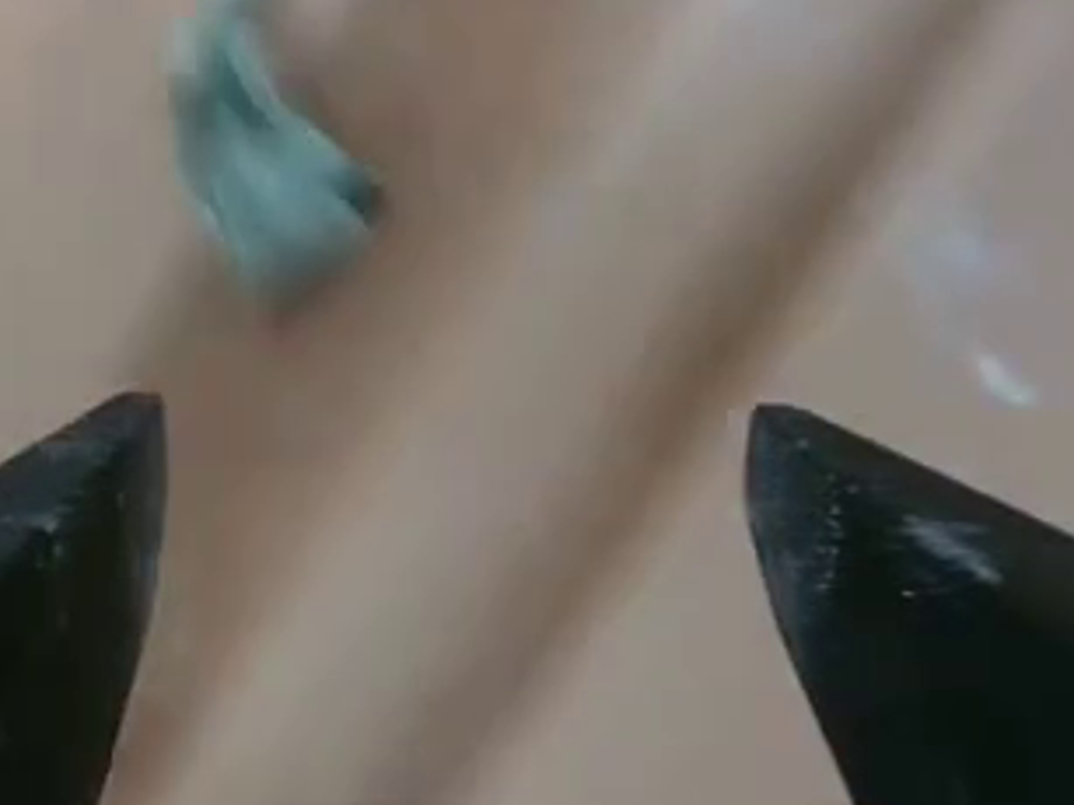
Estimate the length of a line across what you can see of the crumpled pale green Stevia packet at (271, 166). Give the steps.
Physical size: about 4.7 cm
Edges: (196, 17), (329, 279)
Size in the image = sqrt((329 - 196)^2 + (279 - 17)^2) = 294 px
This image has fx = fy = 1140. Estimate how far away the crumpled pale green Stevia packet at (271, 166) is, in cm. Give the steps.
Distance = focal length * physical size / size in the image = 1140 * 4.7 / 294 = 18.2 cm
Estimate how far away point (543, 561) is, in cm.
18.3
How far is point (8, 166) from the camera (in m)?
0.186
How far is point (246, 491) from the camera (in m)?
0.186
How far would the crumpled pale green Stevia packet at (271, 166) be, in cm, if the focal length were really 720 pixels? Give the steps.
Distance = focal length * physical size / size in the image = 720 * 4.7 / 294 = 11.5 cm
